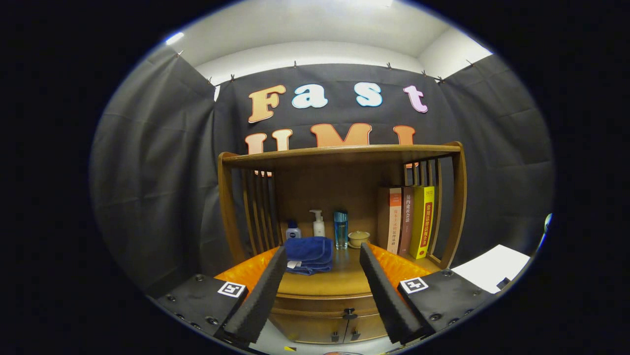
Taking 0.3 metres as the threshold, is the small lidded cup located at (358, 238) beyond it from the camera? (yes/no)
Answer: Yes.
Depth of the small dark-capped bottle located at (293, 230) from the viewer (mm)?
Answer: 614 millimetres.
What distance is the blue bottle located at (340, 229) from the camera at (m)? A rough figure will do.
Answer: 0.59 metres.
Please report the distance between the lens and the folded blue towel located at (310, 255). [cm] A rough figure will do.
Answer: 45 centimetres.
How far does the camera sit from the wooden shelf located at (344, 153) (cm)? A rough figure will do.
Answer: 31 centimetres.
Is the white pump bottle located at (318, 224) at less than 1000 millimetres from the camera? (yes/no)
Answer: Yes.
